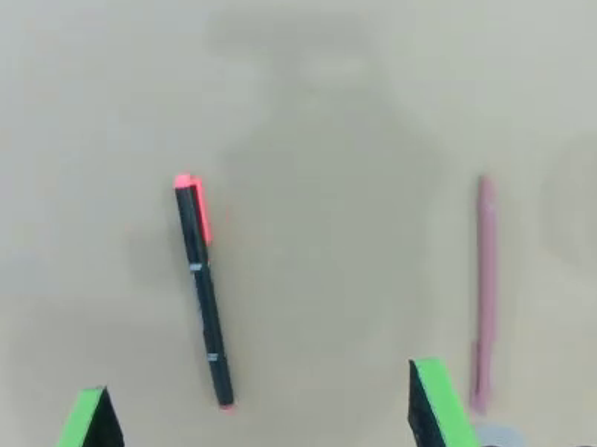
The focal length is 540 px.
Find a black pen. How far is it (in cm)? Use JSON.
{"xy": [187, 186], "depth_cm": 27.6}
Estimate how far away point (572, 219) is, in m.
0.276
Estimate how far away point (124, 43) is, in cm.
27.6
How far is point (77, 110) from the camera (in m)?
0.284
